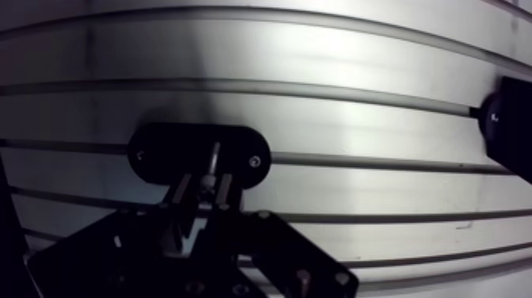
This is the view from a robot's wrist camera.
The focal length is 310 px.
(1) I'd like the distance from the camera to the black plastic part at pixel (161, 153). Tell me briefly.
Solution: That's 8.1 inches.
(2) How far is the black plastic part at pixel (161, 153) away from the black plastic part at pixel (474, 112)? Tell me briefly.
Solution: That's roughly 10.1 inches.
